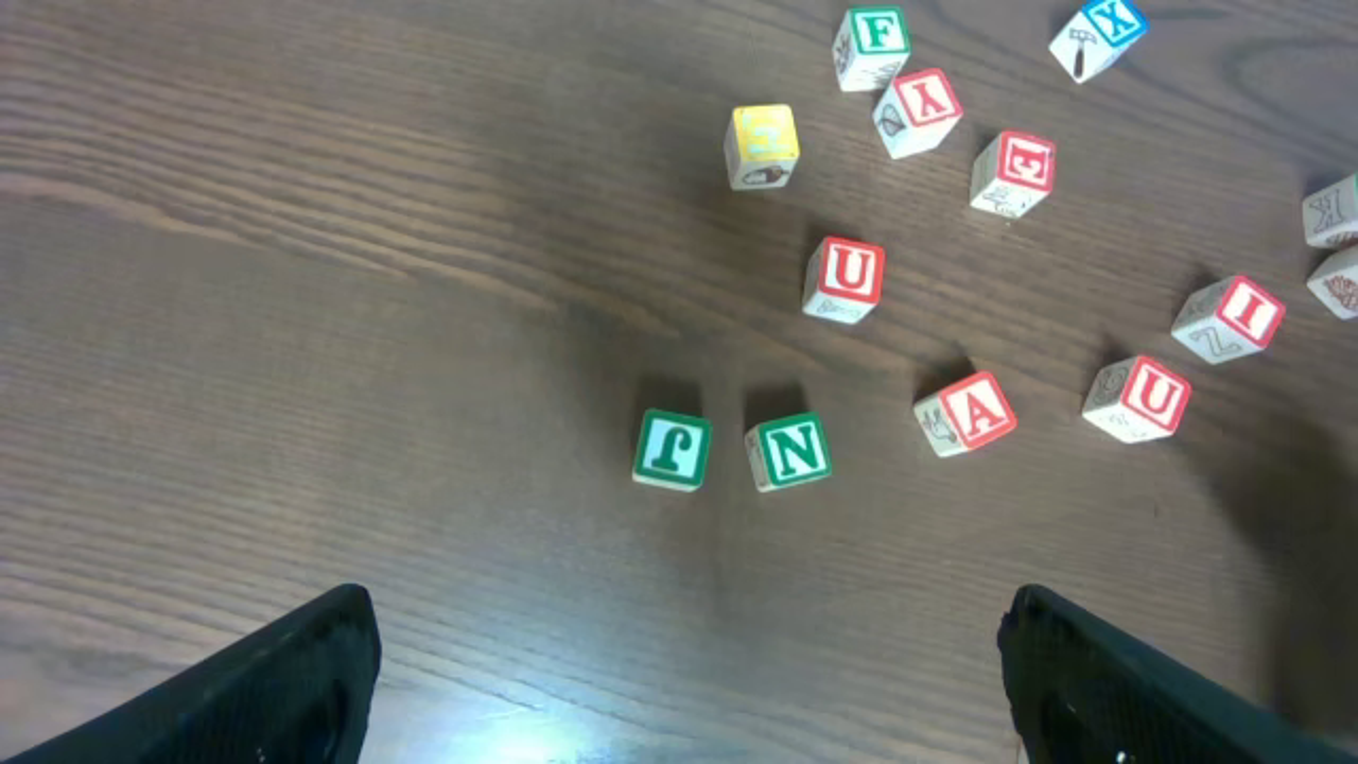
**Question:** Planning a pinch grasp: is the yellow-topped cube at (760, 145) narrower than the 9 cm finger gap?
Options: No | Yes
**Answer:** Yes

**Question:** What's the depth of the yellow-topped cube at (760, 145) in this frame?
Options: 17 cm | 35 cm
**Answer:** 35 cm

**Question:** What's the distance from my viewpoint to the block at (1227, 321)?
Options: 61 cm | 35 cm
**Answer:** 35 cm

